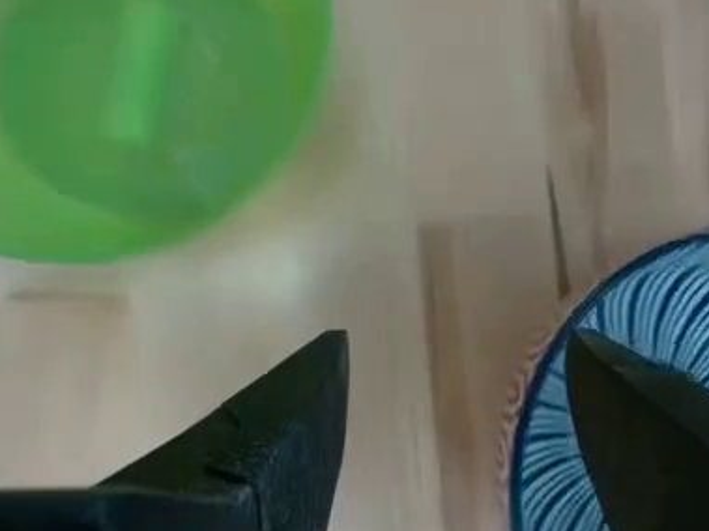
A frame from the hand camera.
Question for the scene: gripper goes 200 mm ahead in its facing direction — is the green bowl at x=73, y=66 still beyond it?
no
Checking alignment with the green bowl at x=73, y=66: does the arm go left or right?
left
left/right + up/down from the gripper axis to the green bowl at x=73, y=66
left by 109 mm, up by 47 mm
